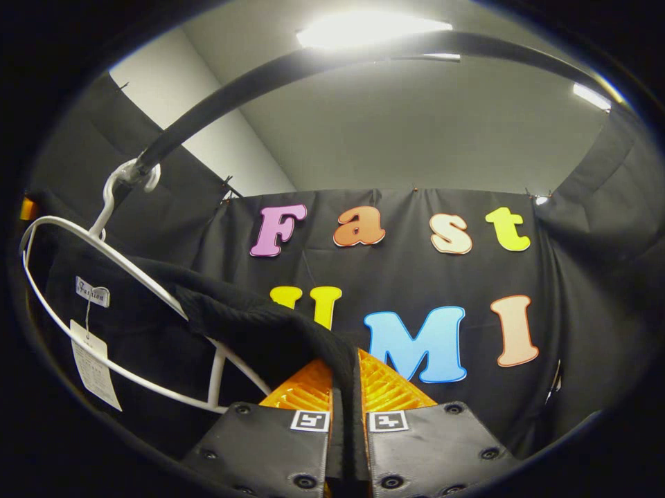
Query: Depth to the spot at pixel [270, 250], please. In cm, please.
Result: 102.6 centimeters
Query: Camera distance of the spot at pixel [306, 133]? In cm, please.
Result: 215.5 centimeters
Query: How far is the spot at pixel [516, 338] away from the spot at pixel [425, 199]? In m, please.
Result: 0.806 meters
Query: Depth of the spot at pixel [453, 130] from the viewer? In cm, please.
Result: 171.8 centimeters
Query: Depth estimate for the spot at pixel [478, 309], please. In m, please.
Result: 0.588 meters
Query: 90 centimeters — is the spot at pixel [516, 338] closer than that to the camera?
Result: Yes
